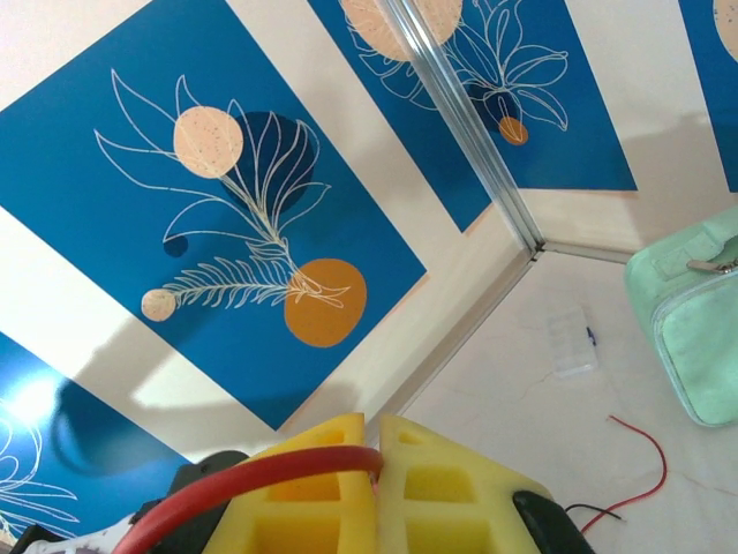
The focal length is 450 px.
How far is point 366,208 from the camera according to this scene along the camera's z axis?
810 mm

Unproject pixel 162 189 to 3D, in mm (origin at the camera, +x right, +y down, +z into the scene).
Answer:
(-299, -127, 659)

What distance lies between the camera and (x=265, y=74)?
0.693 meters

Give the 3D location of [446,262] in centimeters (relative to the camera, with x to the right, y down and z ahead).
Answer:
(16.1, -2.9, 91.5)

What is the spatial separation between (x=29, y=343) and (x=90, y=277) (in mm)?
119

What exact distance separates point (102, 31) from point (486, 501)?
73.5 centimetres

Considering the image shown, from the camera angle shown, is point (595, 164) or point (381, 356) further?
point (381, 356)

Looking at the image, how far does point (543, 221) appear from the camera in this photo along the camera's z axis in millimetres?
934

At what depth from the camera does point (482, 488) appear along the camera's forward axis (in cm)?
6.5

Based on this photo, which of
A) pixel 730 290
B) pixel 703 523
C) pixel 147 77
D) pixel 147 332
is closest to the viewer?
pixel 730 290

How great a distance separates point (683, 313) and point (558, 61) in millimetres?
399

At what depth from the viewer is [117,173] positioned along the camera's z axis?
2.066 ft

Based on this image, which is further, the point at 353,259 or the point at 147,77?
the point at 353,259

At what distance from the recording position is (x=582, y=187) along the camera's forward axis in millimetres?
780

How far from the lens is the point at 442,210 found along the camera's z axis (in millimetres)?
886

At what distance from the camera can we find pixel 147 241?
66.2 cm

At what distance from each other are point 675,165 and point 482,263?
405 mm
